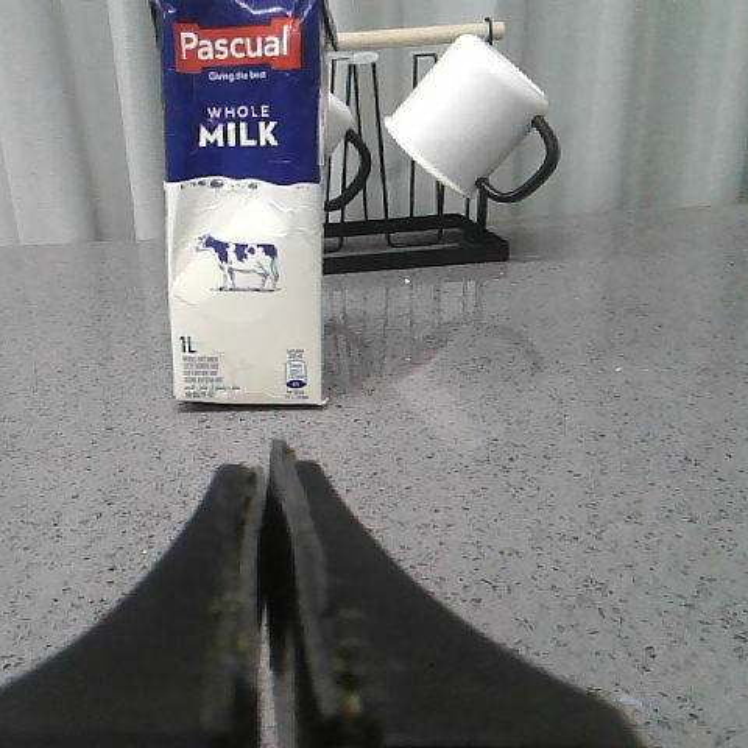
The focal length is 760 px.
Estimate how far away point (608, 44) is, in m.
0.736
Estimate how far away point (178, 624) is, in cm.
7.2
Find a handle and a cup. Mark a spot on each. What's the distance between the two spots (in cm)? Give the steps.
Handle: pixel (536, 179), depth ≈ 56.5 cm
Cup: pixel (474, 108), depth ≈ 54.7 cm
Difference in the image plane ≈ 6.9 cm
Depth difference = 56.5 - 54.7 = 1.8 cm
Straight-line distance = √(difference in the image plane² + depth difference²) = √(6.9² + 1.8²) = 7.1 cm
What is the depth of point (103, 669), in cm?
6.4
